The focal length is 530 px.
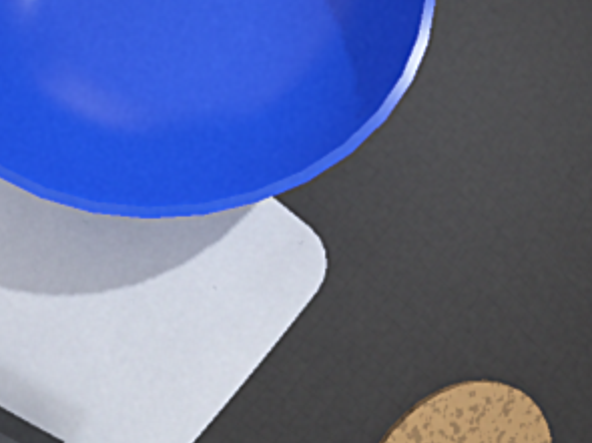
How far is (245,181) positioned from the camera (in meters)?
0.153

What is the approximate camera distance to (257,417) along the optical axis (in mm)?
187

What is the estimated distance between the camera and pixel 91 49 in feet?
0.576

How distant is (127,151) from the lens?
0.166m

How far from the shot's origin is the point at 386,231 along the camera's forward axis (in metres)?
0.199

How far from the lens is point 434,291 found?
0.202 metres

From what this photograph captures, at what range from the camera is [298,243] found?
7.52 inches
